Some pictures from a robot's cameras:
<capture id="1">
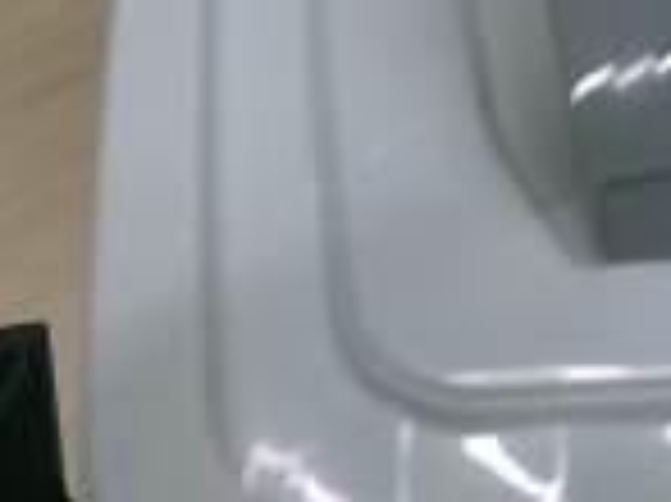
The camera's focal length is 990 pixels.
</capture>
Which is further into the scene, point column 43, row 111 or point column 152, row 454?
Point column 43, row 111
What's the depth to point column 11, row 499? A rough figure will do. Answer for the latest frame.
84 millimetres
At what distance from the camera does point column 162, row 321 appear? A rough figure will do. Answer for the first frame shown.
175 millimetres
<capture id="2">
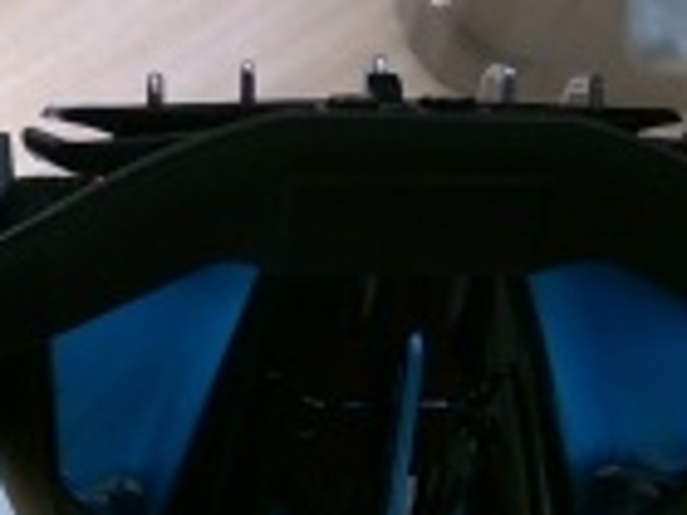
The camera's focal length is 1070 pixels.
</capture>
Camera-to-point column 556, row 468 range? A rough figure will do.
87 millimetres
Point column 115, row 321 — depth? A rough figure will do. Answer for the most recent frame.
78 millimetres
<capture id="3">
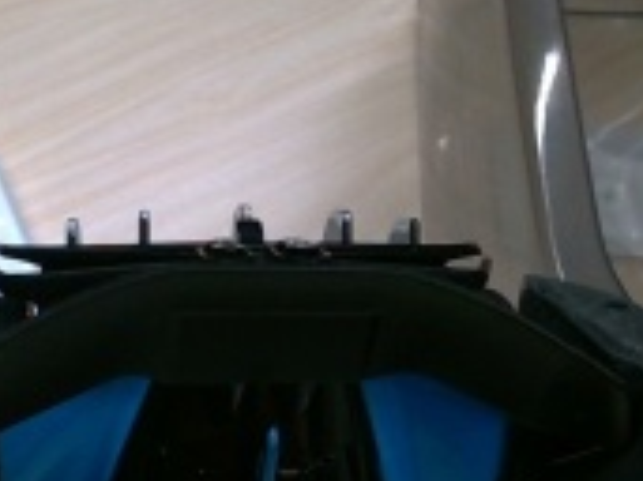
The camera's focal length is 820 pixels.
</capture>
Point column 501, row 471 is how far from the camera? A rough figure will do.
87 millimetres
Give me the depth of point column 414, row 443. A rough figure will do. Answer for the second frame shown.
87 millimetres
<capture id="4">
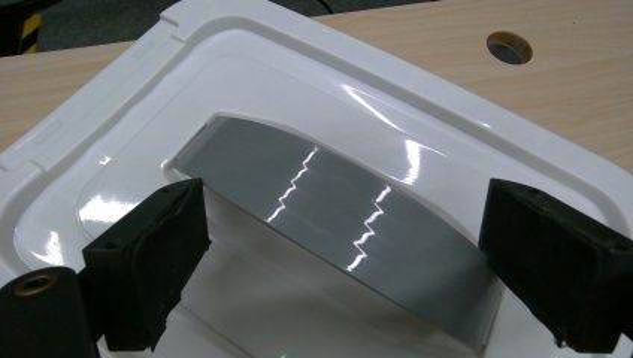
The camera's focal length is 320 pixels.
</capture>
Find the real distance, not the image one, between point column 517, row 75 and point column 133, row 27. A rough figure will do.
1283 millimetres
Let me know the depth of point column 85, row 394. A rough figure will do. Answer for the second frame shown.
81 millimetres
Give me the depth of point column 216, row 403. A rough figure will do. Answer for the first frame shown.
168 millimetres
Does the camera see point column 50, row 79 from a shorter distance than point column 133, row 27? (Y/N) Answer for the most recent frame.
Y
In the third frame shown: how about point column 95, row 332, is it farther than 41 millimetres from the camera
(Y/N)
Y
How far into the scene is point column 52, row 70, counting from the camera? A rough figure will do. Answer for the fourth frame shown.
299 millimetres
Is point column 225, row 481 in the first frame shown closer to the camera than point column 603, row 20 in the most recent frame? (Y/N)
Y
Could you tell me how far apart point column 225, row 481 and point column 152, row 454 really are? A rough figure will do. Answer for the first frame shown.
13 millimetres
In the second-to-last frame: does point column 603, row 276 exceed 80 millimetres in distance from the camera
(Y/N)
Y
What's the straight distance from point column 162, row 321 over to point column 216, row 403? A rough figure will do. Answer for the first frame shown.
18 millimetres
